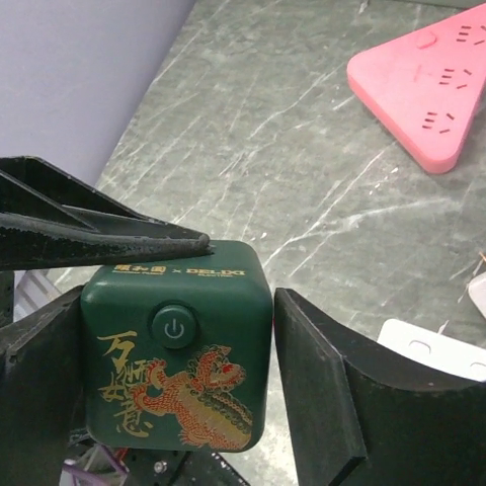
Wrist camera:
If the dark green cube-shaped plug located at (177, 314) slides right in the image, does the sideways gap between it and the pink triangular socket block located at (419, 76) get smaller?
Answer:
Yes.
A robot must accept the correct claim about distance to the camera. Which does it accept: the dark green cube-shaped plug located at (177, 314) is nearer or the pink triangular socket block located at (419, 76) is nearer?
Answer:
The dark green cube-shaped plug is nearer.
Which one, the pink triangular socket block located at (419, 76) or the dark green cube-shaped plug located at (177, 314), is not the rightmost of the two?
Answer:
The dark green cube-shaped plug.
